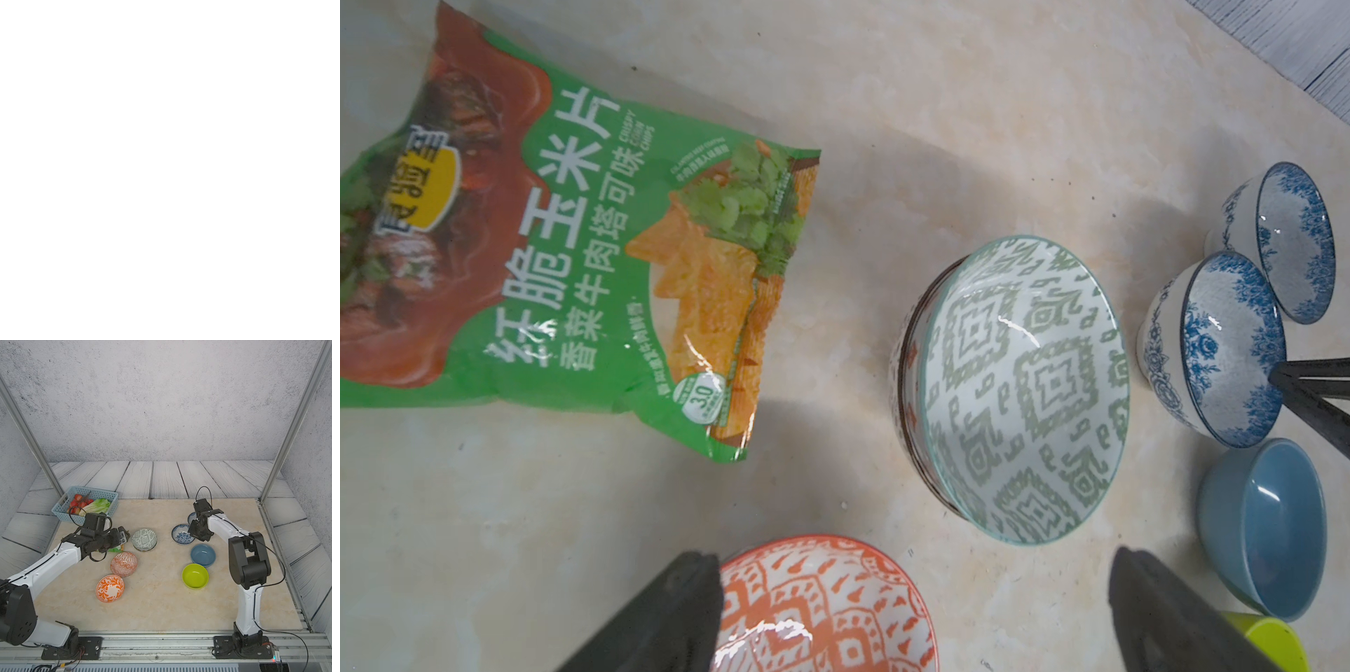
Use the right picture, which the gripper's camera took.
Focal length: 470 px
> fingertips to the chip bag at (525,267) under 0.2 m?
yes
